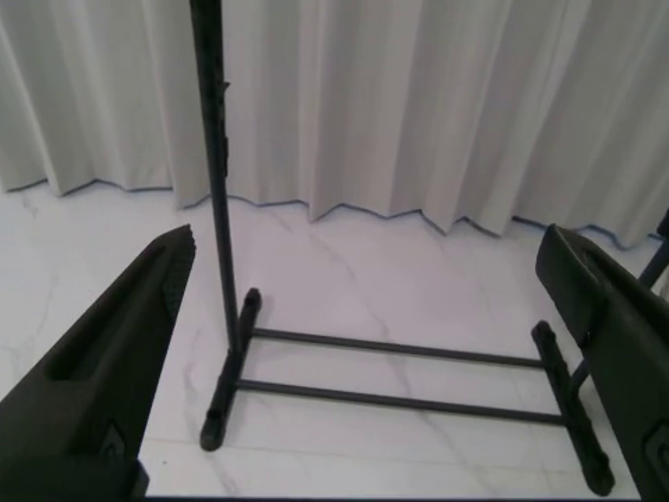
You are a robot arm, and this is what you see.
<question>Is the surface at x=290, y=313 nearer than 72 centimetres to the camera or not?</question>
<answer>No</answer>
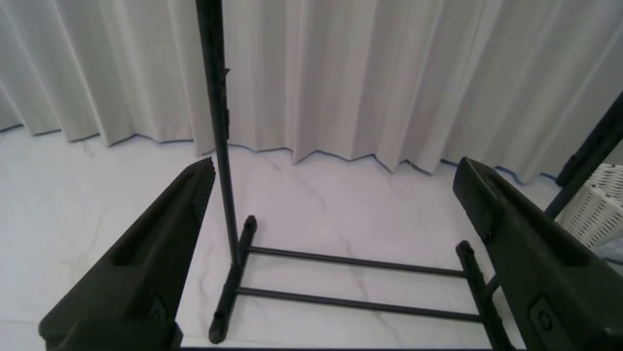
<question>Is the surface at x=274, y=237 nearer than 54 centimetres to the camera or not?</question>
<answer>No</answer>
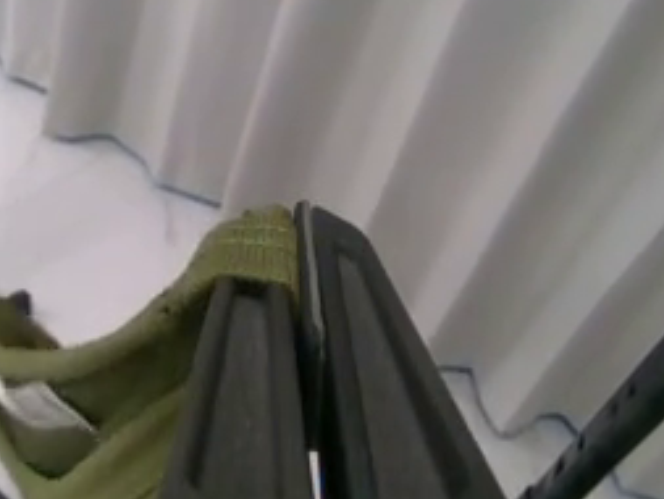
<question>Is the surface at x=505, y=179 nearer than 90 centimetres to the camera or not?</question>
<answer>No</answer>
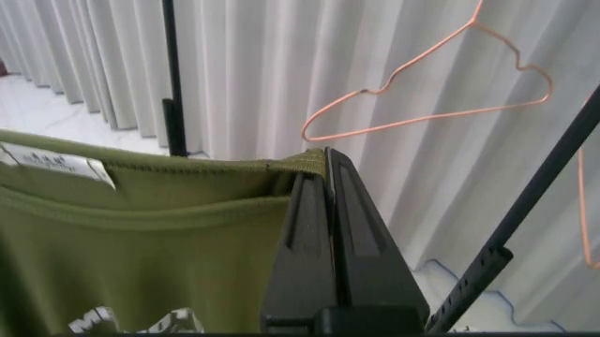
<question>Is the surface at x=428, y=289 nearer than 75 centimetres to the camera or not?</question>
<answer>No</answer>
